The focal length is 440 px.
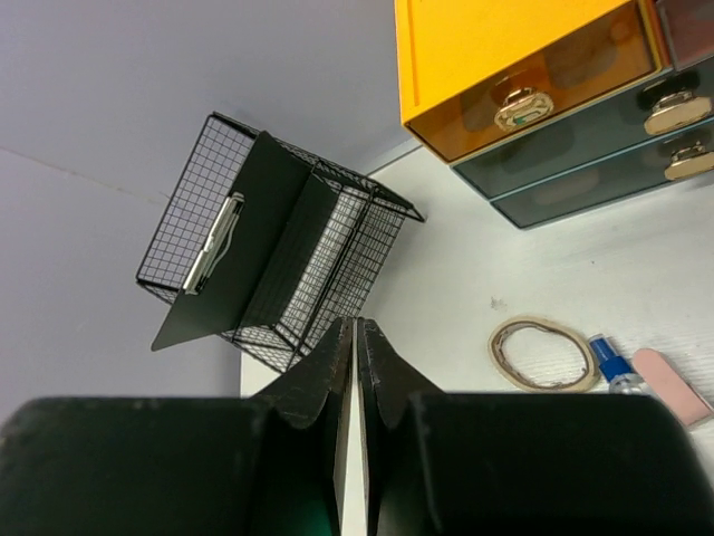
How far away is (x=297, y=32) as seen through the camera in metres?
0.50

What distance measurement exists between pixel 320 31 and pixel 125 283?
0.49 metres

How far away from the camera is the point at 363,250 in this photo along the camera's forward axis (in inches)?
25.63

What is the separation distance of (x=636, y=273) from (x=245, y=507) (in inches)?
18.32

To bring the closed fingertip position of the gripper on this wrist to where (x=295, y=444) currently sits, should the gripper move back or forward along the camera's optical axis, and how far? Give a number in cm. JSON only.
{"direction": "back", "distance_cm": 9.7}

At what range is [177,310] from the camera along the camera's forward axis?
40.0cm

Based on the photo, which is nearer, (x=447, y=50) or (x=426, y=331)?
(x=447, y=50)

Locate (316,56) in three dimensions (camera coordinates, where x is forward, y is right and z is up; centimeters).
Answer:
(53.2, -4.5, 25.5)

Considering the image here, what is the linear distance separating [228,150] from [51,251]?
0.973 feet

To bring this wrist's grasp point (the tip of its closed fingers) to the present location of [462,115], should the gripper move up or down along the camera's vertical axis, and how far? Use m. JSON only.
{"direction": "up", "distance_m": 0.133}

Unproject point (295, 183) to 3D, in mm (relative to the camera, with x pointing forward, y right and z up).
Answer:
(528, -69, 99)

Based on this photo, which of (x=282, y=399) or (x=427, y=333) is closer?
(x=282, y=399)

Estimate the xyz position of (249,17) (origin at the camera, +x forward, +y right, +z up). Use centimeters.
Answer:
(47.9, -11.4, 27.4)

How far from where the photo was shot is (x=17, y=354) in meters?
0.57

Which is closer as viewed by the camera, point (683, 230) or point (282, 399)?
point (282, 399)

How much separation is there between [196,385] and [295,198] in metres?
0.40

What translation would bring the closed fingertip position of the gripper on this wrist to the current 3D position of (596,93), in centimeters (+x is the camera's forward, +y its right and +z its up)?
(15.5, 17.0, 14.2)

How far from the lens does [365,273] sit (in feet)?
2.09

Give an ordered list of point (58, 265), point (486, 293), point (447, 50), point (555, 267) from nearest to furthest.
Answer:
point (447, 50), point (555, 267), point (486, 293), point (58, 265)

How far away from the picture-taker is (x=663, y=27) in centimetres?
25.7

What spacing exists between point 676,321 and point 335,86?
46.1 centimetres

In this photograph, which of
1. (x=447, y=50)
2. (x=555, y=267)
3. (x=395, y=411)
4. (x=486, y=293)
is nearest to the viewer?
(x=395, y=411)

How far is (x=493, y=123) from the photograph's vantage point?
1.103ft

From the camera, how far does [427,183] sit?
0.61 meters

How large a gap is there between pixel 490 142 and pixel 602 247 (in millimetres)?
179

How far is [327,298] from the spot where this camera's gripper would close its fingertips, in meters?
0.52

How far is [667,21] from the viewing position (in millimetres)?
253
